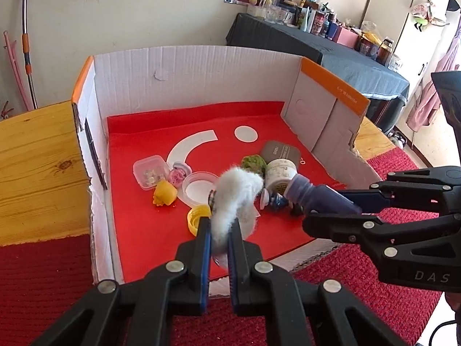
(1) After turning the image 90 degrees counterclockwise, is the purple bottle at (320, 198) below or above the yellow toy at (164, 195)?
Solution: above
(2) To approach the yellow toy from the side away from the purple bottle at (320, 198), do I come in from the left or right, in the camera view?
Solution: left
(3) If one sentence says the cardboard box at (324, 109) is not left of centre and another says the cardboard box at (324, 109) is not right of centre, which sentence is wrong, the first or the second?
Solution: the second
